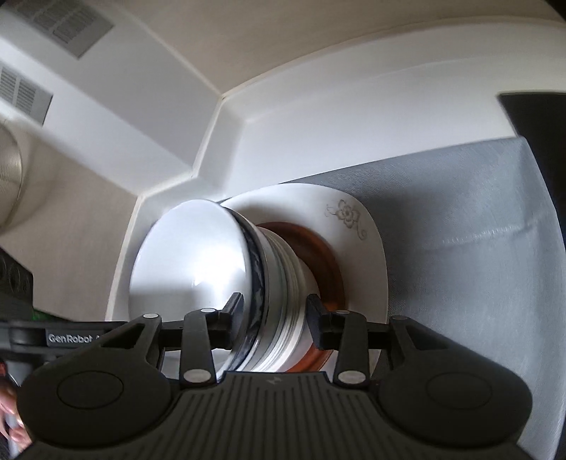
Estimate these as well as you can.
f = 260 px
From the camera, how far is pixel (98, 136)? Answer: 24.6cm from the camera.
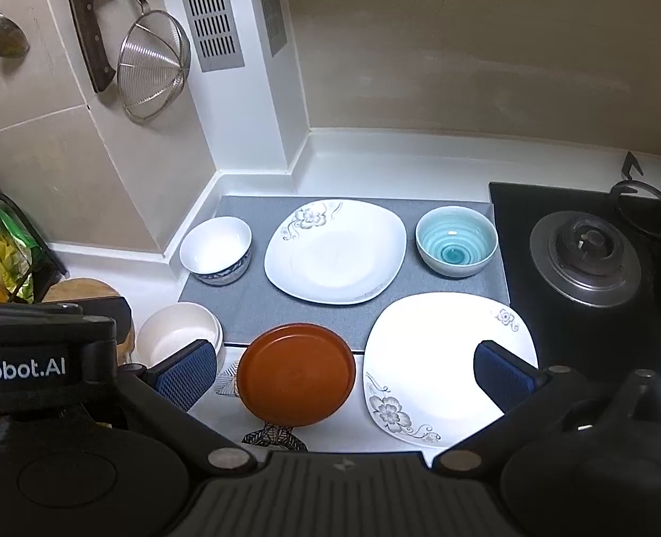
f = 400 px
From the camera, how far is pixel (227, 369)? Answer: 49.8cm from the camera.
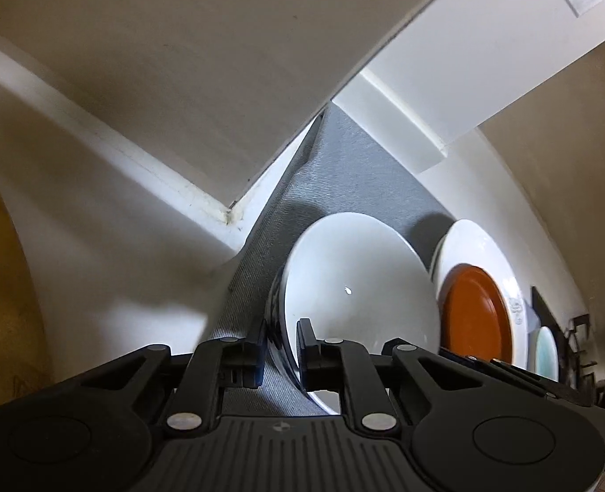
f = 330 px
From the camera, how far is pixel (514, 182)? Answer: 44.5cm from the camera.
